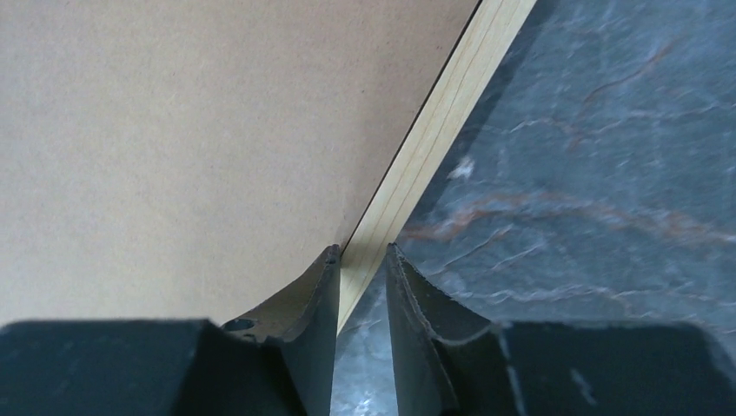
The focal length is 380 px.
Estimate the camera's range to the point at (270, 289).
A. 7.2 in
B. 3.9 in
A.
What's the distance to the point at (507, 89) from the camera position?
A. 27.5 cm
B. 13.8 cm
B.
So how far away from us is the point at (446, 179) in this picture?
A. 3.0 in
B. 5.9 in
B.
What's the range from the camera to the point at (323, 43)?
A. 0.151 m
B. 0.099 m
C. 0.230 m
A.
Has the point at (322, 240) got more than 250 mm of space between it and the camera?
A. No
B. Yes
A.
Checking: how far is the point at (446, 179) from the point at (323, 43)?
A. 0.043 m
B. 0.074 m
B.
